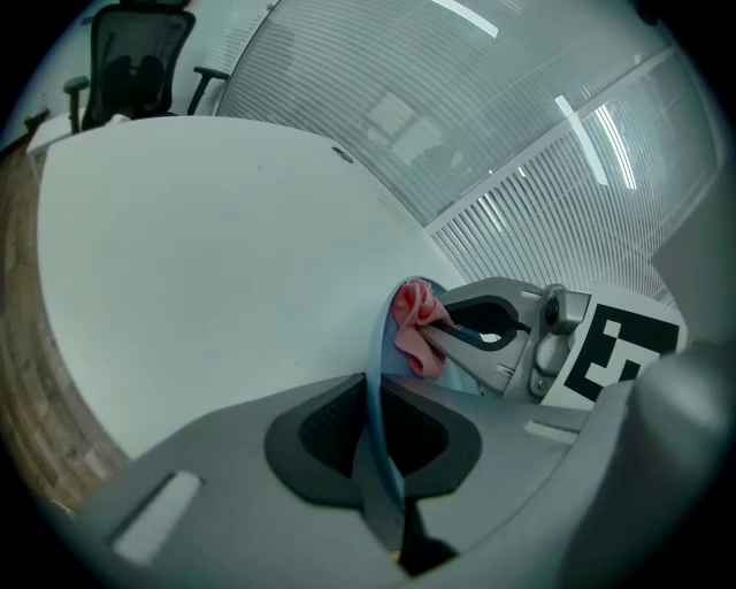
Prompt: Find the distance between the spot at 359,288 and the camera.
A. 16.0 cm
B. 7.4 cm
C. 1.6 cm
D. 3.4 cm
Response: A

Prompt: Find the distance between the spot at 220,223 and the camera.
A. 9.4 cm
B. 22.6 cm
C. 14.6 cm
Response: A

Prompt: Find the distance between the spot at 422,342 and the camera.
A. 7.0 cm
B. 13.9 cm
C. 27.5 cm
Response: B

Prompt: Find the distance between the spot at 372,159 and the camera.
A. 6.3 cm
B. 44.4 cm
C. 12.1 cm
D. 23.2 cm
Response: B

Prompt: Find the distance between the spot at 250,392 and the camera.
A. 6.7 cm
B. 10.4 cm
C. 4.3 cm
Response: A

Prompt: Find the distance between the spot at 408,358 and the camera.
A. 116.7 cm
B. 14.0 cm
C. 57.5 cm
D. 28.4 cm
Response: B

